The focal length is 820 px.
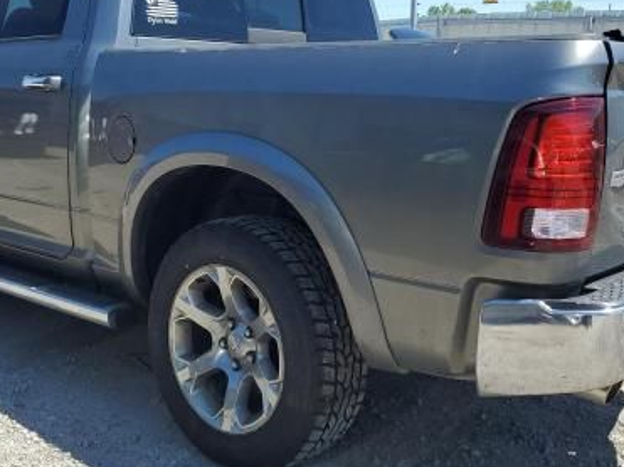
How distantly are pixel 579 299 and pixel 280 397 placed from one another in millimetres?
989

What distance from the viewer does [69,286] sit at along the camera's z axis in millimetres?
3497

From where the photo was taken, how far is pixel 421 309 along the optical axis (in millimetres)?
2335

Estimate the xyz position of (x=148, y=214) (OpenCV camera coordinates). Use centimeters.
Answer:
(-62, -7, 306)

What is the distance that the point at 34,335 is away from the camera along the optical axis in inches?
162

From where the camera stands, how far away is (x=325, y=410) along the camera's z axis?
2.58 meters

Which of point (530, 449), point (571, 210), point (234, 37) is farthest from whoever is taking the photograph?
point (234, 37)

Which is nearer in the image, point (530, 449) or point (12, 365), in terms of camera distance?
point (530, 449)

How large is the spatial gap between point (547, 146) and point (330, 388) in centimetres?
101

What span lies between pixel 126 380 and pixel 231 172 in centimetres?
125

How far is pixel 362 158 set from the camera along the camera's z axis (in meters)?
2.36

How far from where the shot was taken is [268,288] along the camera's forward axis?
103 inches

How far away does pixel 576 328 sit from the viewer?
2.12 m

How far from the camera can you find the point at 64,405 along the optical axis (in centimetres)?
336

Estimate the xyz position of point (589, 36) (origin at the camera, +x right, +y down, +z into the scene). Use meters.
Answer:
(0.71, -0.51, 2.11)

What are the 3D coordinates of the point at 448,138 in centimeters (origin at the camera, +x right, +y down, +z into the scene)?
(36, -25, 218)

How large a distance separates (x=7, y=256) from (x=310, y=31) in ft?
6.19

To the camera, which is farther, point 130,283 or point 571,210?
point 130,283

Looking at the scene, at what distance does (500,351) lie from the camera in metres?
2.16

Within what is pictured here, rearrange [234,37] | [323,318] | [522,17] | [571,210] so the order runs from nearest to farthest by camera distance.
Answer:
1. [571,210]
2. [323,318]
3. [234,37]
4. [522,17]

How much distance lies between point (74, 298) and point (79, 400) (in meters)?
0.46

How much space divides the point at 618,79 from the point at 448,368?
910 mm

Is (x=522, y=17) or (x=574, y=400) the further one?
(x=522, y=17)
